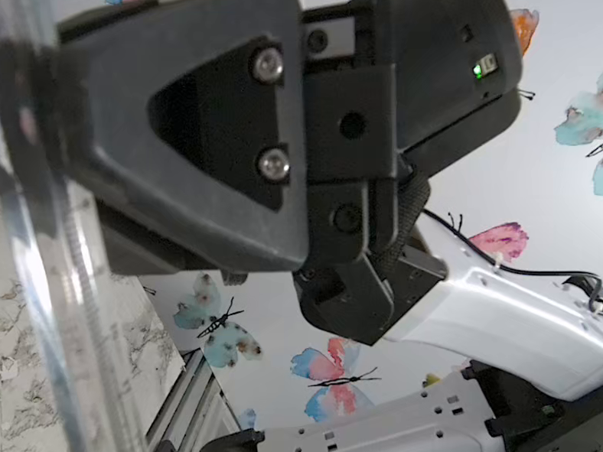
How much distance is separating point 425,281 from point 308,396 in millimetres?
573

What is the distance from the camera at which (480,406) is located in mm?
417

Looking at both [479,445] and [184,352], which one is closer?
[479,445]

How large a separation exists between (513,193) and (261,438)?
0.455 meters

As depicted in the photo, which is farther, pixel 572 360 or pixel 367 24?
pixel 572 360

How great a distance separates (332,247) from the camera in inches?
4.68

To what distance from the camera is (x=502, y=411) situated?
412mm

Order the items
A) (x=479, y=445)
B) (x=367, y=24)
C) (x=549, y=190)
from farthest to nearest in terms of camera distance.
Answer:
1. (x=549, y=190)
2. (x=479, y=445)
3. (x=367, y=24)

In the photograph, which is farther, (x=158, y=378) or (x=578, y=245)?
(x=578, y=245)

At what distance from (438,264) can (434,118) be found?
0.319 ft

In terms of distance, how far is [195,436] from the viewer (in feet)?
2.128

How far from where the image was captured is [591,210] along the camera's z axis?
2.367 feet

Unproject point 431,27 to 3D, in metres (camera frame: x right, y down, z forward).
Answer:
(0.040, -0.059, 0.183)

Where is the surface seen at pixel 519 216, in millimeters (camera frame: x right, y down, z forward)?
(271, -7, 723)

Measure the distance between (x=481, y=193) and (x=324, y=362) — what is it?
0.303 m

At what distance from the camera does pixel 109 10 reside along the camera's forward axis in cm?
9.7

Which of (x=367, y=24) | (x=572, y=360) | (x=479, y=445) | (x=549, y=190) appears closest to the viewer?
(x=367, y=24)

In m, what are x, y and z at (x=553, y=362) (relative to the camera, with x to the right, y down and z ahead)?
(0.146, 0.079, 0.332)

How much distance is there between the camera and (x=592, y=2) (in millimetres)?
674

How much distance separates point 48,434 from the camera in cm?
41.6

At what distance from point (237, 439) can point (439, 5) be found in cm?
38.2

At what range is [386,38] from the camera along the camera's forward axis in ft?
0.415

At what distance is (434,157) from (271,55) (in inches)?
4.62
